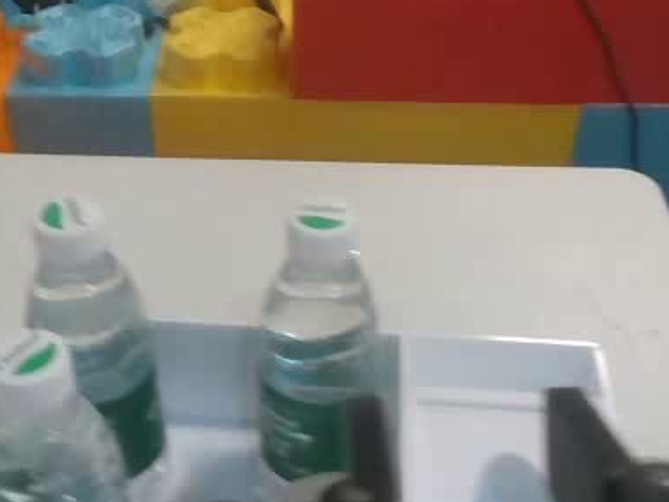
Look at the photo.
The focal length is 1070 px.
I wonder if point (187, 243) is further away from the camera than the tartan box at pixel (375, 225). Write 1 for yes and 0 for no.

I can't tell, because I don't see any tartan box.

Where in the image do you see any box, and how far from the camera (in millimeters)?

(506, 364), 593 mm

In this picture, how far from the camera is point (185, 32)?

About 1146 mm.

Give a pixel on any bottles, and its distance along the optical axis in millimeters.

(47, 492), 413 mm

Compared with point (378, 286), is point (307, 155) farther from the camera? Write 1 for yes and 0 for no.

1

